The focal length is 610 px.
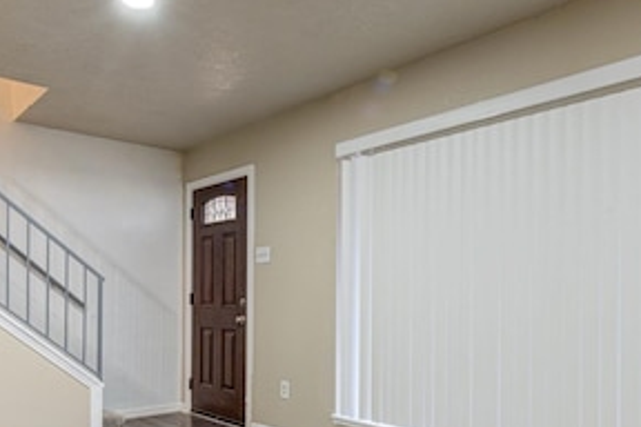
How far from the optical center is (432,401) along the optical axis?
3.57 metres

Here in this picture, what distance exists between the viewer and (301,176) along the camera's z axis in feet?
15.2

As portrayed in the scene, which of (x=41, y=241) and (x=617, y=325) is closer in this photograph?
(x=617, y=325)

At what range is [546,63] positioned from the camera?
10.7ft

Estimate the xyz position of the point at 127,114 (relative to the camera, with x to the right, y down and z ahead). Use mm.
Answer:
(-1513, -748, 4802)

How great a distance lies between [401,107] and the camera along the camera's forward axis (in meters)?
3.97

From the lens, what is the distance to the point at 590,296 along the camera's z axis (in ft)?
9.78

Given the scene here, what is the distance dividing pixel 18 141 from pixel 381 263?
3.13 metres

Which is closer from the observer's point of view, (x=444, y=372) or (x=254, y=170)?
(x=444, y=372)

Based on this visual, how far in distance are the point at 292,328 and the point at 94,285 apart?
192 cm

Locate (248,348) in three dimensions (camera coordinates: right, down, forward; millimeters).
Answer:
(-608, 1126, 4914)

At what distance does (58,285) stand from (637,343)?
4202 mm

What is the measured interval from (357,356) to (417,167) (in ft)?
4.32

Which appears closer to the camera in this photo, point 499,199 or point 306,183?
point 499,199

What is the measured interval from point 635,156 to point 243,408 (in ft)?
11.2

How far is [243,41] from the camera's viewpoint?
3.55 m

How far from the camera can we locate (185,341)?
568cm

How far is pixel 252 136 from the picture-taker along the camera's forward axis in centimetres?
515

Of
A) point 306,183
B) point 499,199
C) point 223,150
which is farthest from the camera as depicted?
point 223,150

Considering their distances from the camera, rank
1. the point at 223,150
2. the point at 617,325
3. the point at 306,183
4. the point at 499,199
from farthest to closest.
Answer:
the point at 223,150
the point at 306,183
the point at 499,199
the point at 617,325

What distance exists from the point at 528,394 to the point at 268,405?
2.20 meters

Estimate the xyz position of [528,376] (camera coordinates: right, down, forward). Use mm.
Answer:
(1073, 861, 3154)

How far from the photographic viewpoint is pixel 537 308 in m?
3.17
